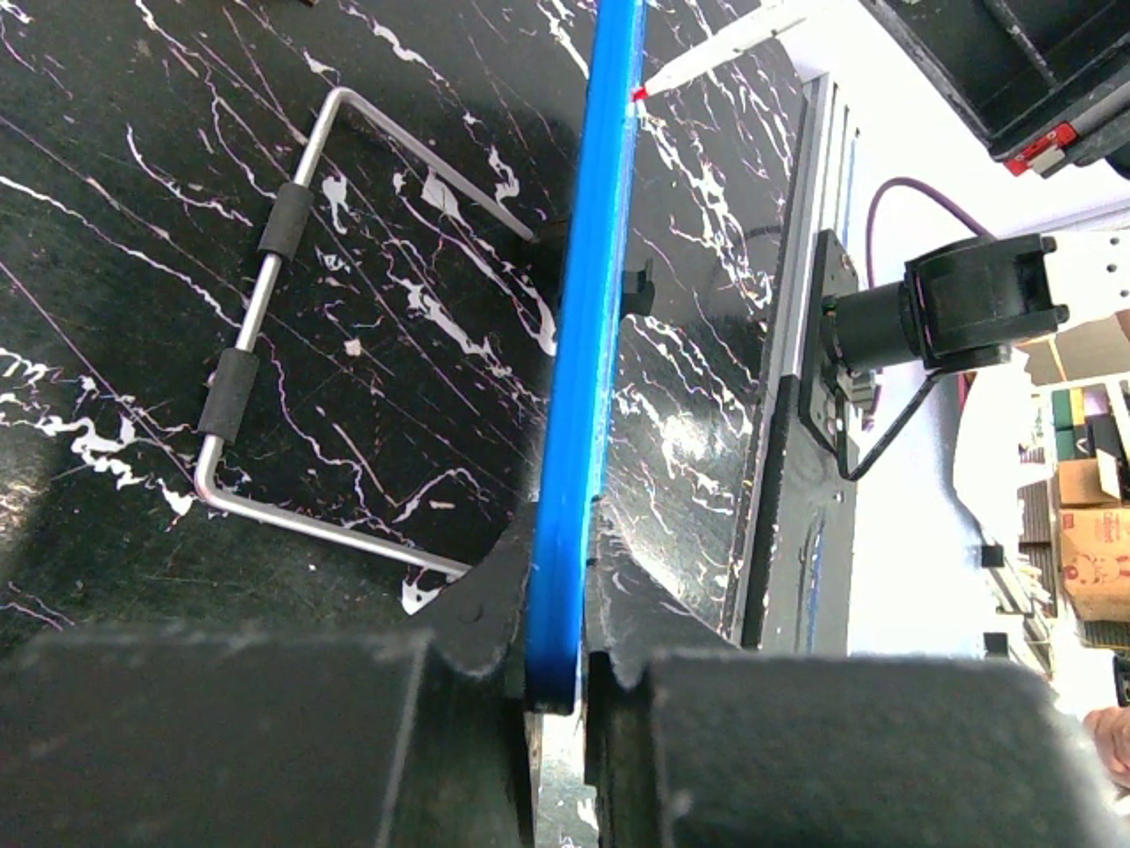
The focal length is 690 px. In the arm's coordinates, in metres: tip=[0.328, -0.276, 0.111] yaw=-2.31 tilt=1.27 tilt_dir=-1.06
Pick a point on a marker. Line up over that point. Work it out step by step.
Marker: at (747, 30)
Spot straight below the gripper: (325, 548)
Error right in the image: about 0.071 m
Error up in the image: about 0.173 m
Image right, in the arm's axes = (cos(yaw), sin(yaw)) = (cos(-2.31), sin(-2.31)) = (-0.674, -0.739)
Image up, in the arm's axes = (-sin(yaw), cos(yaw)) = (0.739, -0.674)
Move = error right * image right + error up * image up = 0.071 * (-0.674, -0.739) + 0.173 * (0.739, -0.674) = (0.080, -0.169) m
Goal = tip + move = (0.328, -0.276) + (0.080, -0.169) = (0.408, -0.445) m
Distance to move = sqrt(0.080^2 + (-0.169)^2) = 0.187 m
Already lined up (within 0.02 m)? 0.187 >= 0.02, so no
